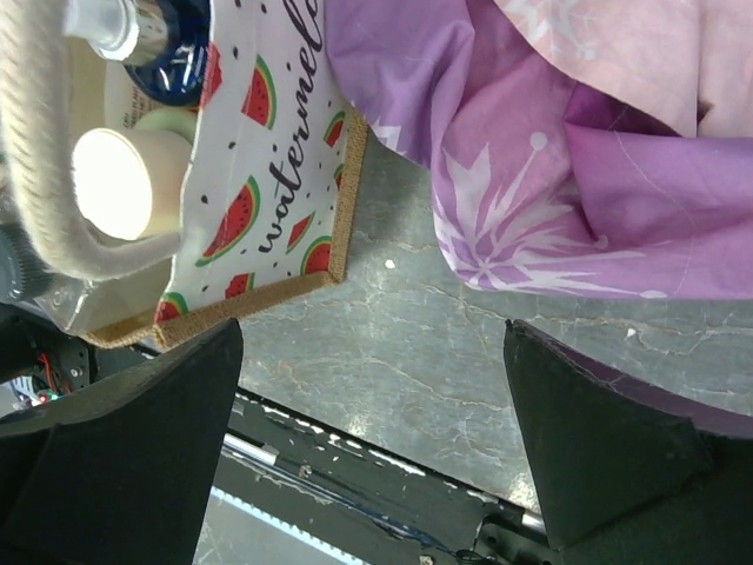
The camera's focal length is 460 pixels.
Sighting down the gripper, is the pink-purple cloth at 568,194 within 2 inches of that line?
nope
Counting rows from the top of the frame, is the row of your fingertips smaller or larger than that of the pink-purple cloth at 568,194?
larger
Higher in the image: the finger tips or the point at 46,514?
the finger tips
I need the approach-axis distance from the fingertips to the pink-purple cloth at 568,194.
about 0.113 metres
